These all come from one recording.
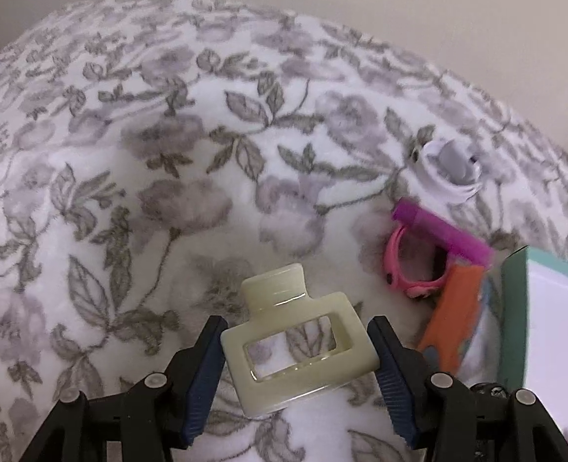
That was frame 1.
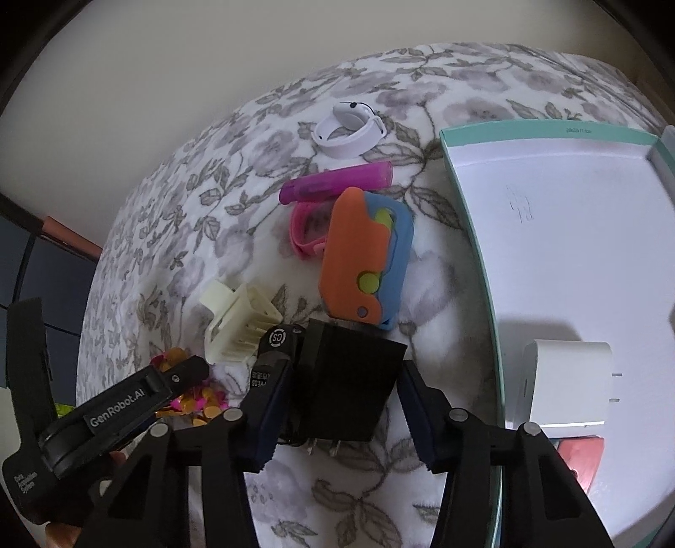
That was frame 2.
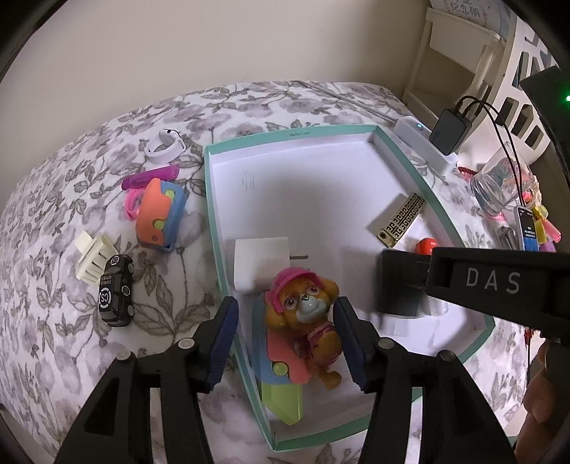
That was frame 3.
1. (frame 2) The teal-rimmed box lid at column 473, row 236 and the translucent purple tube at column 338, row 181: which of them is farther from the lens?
The translucent purple tube
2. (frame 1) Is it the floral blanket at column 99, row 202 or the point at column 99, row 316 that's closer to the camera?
The point at column 99, row 316
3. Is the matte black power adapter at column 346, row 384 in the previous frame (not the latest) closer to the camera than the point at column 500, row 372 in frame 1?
Yes
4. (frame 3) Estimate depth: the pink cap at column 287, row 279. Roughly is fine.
Roughly 12 centimeters
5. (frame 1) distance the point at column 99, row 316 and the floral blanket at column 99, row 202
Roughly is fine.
Roughly 8 centimeters
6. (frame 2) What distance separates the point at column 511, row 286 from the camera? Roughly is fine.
Roughly 11 centimeters
